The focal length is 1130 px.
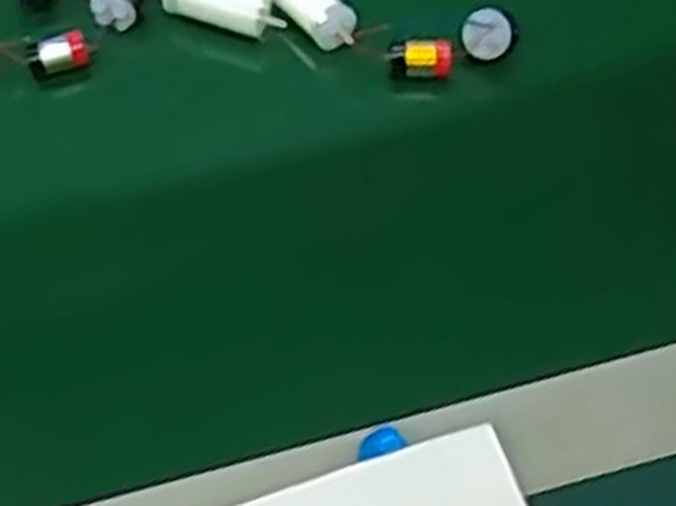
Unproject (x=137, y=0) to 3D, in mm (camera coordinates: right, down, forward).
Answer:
(-95, -120, 532)

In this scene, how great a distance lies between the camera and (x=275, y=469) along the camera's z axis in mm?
403

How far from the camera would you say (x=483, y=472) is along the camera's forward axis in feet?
1.263

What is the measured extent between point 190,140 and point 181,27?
0.099m

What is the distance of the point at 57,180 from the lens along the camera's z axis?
62.4 cm

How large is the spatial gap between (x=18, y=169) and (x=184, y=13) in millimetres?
150

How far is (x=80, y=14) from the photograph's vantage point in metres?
0.537

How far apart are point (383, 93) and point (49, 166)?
0.668 ft

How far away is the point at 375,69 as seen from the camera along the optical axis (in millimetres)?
519

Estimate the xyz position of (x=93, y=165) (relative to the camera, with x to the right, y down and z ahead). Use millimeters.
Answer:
(-137, -49, 626)

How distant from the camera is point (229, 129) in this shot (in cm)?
62.1

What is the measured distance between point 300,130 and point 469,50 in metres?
0.131

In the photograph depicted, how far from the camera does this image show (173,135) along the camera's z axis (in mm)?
622

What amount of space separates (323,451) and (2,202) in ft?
0.968

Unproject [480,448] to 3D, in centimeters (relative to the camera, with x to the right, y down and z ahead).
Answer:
(4.9, 6.7, 38.9)

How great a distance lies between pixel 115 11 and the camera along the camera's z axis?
20.57 inches

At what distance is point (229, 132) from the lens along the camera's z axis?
0.623 metres

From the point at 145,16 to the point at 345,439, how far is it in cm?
24.1
